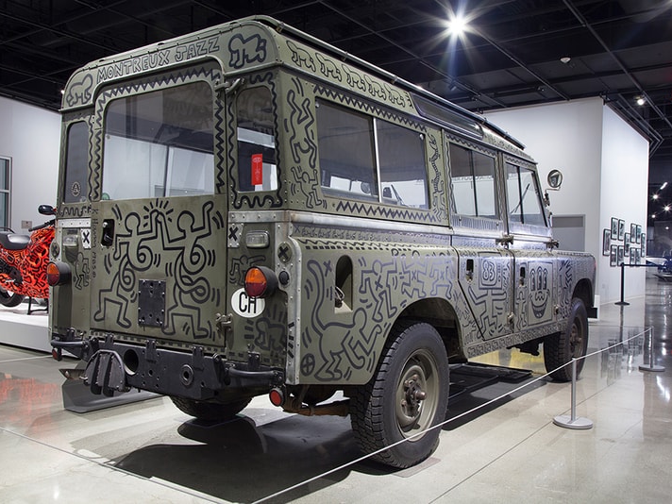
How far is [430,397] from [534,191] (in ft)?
9.90

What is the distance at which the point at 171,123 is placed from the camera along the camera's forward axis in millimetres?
3604

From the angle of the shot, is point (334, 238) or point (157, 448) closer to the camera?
point (334, 238)

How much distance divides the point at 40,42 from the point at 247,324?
41.7 feet

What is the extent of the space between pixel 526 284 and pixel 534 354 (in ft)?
4.24

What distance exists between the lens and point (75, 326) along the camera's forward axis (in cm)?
391

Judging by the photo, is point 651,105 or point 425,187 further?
point 651,105

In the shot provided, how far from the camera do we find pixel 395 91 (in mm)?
4025

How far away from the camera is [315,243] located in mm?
3092

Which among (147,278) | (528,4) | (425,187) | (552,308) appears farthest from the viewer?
(528,4)

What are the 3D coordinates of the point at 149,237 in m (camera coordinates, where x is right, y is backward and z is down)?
(-1.10, -3.56, -0.09)

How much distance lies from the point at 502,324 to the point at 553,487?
160 centimetres

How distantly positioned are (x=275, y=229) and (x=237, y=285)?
38cm

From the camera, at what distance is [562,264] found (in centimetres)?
614

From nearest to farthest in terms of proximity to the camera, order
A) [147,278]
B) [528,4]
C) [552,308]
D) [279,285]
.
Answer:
1. [279,285]
2. [147,278]
3. [552,308]
4. [528,4]

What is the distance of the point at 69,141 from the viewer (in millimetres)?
4127

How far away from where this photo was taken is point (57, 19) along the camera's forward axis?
11570 millimetres

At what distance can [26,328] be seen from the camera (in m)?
7.82

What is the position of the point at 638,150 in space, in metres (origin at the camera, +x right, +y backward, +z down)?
(9.46, -18.65, -3.17)

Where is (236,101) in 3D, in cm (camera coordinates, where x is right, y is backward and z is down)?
(-54, -325, -81)

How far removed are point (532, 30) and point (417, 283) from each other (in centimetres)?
965

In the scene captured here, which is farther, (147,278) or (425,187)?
(425,187)

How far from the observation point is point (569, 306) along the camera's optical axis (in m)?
6.27
